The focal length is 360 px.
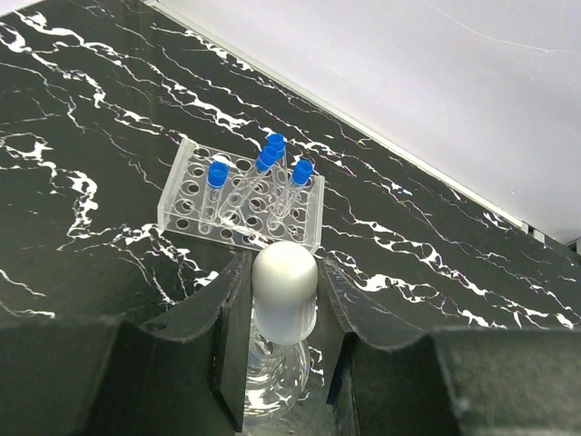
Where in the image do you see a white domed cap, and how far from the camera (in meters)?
[283, 284], 0.129 meters

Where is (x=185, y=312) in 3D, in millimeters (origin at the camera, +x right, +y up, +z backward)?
(-25, -21, -82)

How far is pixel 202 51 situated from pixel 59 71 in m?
0.158

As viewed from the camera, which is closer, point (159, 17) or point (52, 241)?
point (52, 241)

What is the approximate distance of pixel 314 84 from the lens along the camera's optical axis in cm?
45.0

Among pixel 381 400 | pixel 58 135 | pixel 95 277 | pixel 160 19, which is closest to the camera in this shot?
pixel 381 400

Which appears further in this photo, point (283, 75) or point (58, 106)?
point (283, 75)

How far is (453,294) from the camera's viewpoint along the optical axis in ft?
1.151

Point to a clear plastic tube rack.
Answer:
[192, 194]

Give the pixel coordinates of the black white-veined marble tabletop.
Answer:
(83, 109)

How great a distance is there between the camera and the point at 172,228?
29.8cm

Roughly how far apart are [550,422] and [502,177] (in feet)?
1.663

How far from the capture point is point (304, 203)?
317mm

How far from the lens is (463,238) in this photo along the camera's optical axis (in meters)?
0.395

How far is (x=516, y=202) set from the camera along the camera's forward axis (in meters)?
0.474

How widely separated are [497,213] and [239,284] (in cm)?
44.3

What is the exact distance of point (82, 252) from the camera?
0.270 metres

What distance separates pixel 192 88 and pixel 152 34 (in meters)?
0.099

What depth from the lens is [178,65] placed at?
404 millimetres

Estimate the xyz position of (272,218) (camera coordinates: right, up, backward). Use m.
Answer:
(-0.017, 0.003, -0.313)
